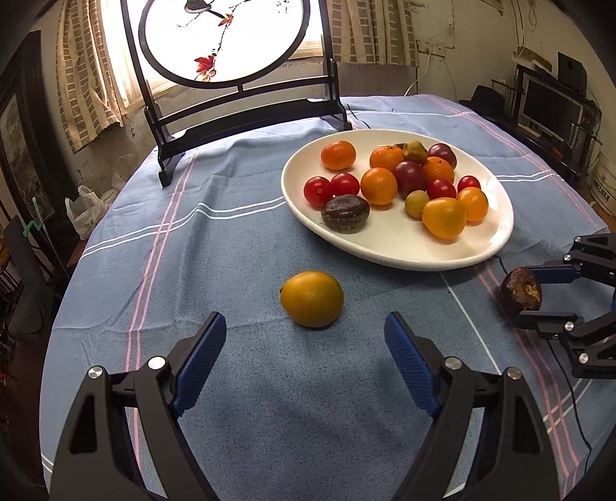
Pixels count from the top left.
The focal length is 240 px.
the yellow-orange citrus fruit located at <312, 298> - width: 3.9 cm
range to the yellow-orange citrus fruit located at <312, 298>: 14.3 cm
